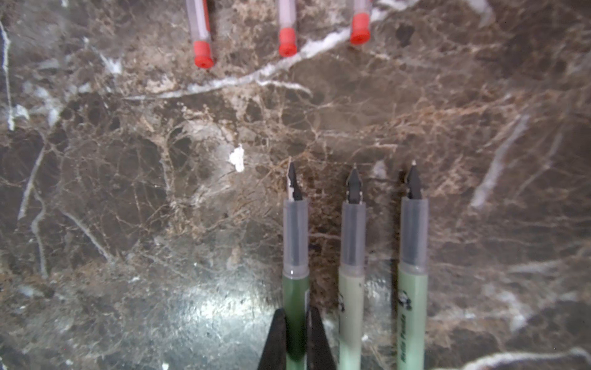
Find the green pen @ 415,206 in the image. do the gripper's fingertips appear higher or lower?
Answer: Lower
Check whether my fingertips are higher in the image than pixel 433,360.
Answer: Yes
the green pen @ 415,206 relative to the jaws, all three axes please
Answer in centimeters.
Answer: Right: 5.3 centimeters, up: 4.0 centimeters and forward: 1.3 centimeters
